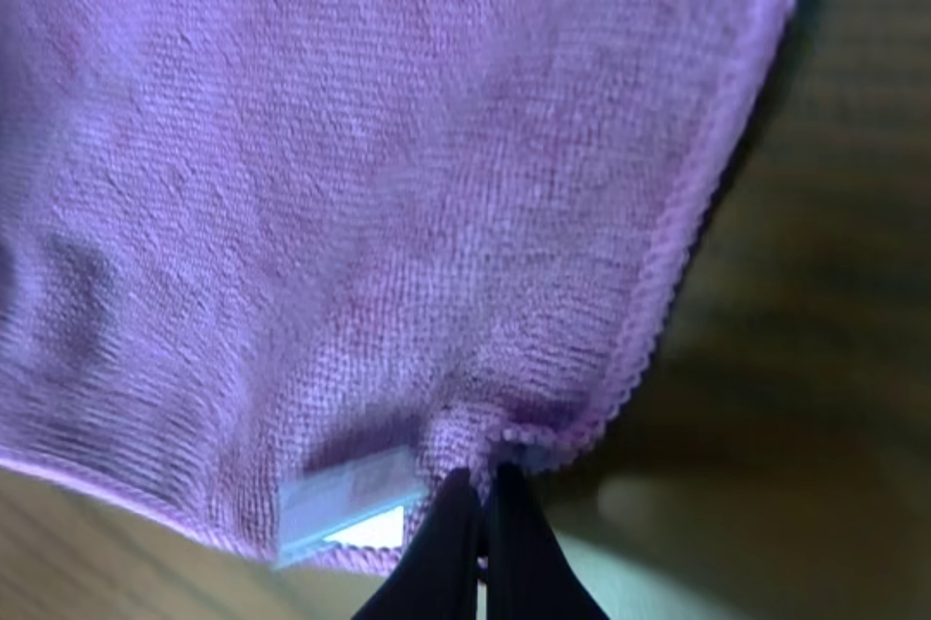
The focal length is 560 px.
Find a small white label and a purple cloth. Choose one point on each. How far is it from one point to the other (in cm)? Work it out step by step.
Small white label: pixel (343, 505), depth ≈ 10.2 cm
Purple cloth: pixel (318, 214), depth ≈ 10.1 cm
Offset in the image plane ≈ 5.3 cm
Depth offset = 10.2 - 10.1 = 0.1 cm
Straight-line distance = √(offset in the image plane² + depth offset²) = √(5.3² + 0.1²) = 5.3 cm
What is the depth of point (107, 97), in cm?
11.6
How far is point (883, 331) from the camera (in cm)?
7.1
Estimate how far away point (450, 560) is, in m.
0.063
